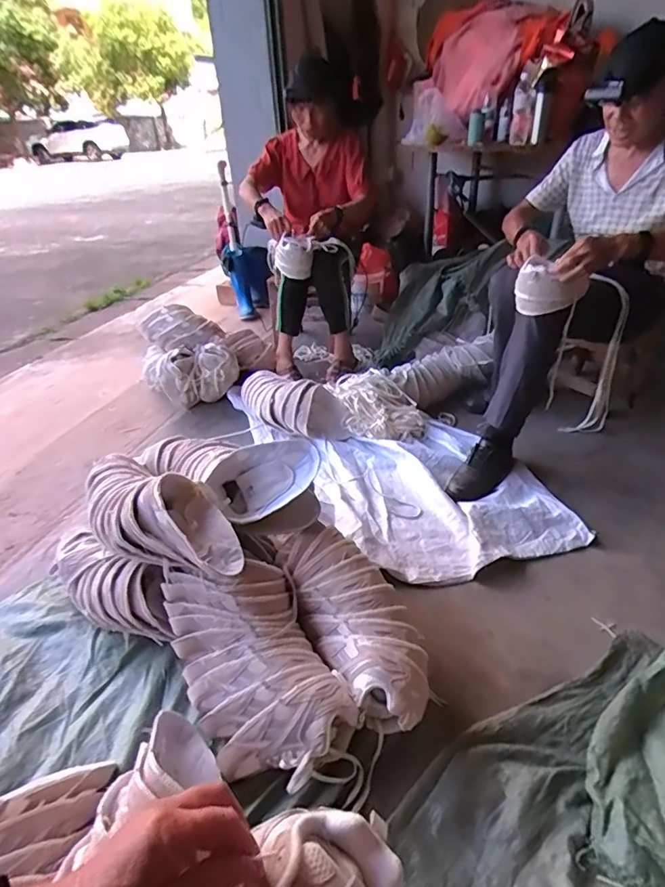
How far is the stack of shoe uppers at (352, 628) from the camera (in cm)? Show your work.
Edge pixels: (293, 534), (418, 723)
Real size ≈ 40.3 cm
Size in pixels = √((418 - 293)² + (723 - 534)²) = 227 px
Focal length ≈ 510 px
Depth = focal length · real size / size in pixels = 510 · 40.3 / 227 = 90.5 cm
